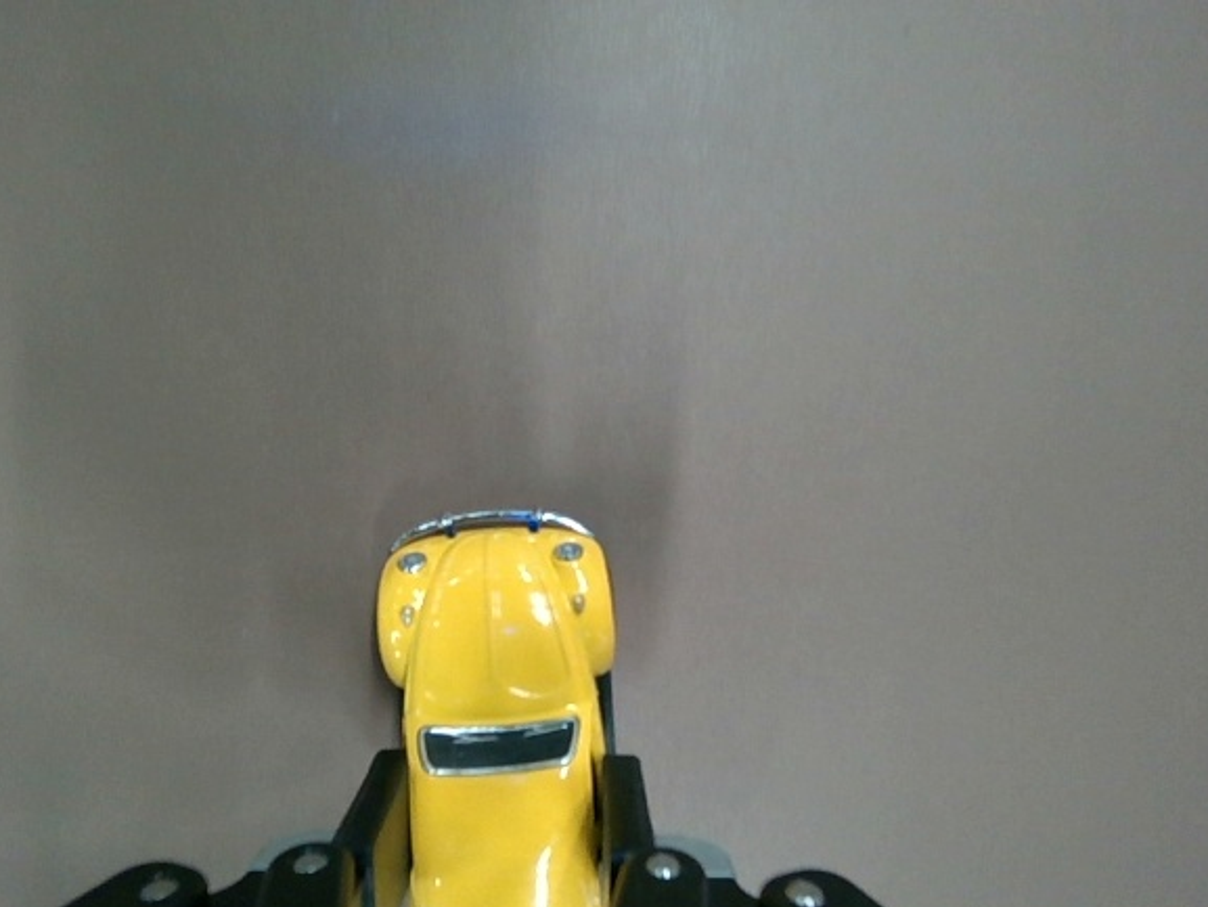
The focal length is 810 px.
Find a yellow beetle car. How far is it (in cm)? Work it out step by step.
Pixel: (493, 608)
Endpoints: (409, 758), (599, 758)
Apparent size = 599 − 409 = 190 px
True size ≈ 3.5 cm
Distance from the camera = focal length × true size / apparent size = 810 × 3.5 / 190 = 14.9 cm
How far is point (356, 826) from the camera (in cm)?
13.0
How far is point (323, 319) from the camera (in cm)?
16.6
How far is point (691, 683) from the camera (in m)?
0.180
